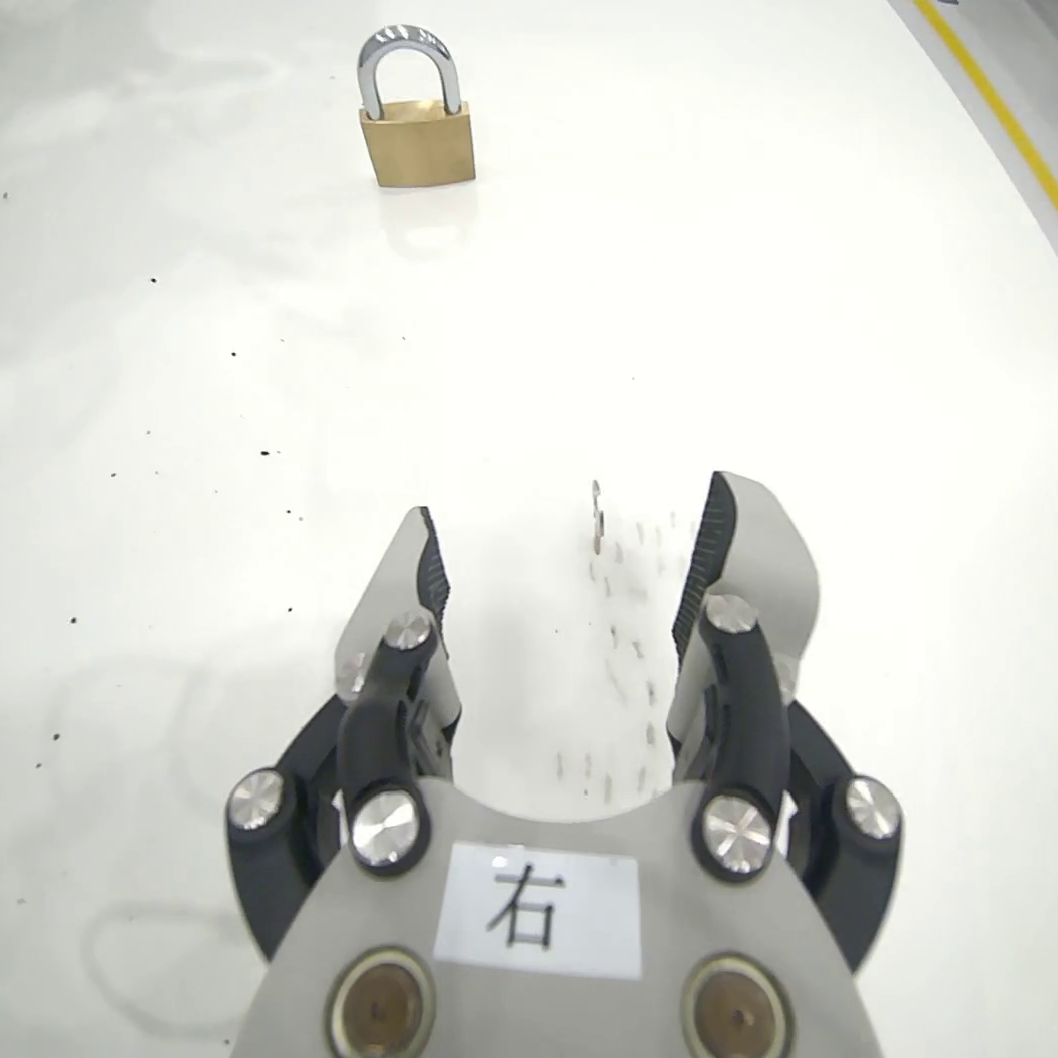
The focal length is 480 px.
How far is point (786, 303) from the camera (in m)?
0.218
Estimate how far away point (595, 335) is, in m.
0.206
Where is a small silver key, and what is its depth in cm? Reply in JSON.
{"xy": [599, 515], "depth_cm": 18.5}
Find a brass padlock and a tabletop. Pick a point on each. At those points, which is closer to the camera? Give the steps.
Brass padlock: at (416, 140), depth ≈ 19.6 cm
Tabletop: at (800, 251), depth ≈ 22.6 cm
Compare the depths: 19.6 < 22.6
Closer to the camera: brass padlock
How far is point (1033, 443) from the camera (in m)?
0.214
